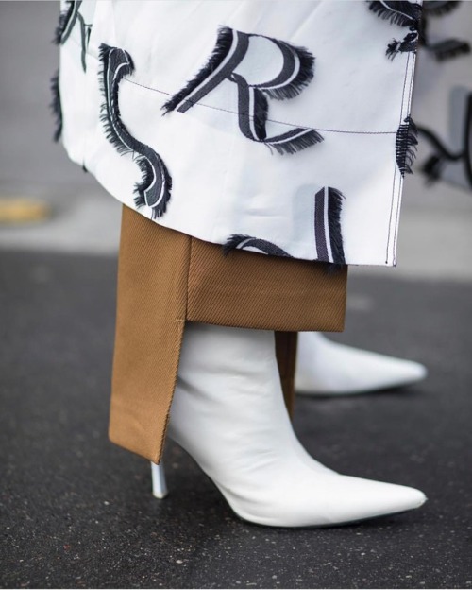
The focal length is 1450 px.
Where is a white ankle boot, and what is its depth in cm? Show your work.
Location: (261, 437)
Opposite edges: (181, 352), (345, 522)
Size in the image = sqrt((345 - 181)**2 + (522 - 352)**2) = 236 px
True size ~ 22.7 cm
Distance from the camera = focal length * true size / size in the image = 1450 * 22.7 / 236 = 139.5 cm
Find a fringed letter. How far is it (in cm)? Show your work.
Location: (126, 142)
Opposite edges: (101, 45), (160, 216)
Size in the image = sqrt((160 - 101)**2 + (216 - 45)**2) = 181 px
True size ~ 16.2 cm
Distance from the camera = focal length * true size / size in the image = 1450 * 16.2 / 181 = 129.8 cm
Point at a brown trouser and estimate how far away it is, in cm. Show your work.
Location: (201, 297)
Opposite edges: (114, 361), (345, 270)
Size in the image = sqrt((345 - 114)**2 + (361 - 270)**2) = 248 px
True size ~ 22.7 cm
Distance from the camera = focal length * true size / size in the image = 1450 * 22.7 / 248 = 132.7 cm
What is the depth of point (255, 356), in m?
1.368
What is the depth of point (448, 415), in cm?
177.0
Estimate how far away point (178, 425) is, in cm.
139.2
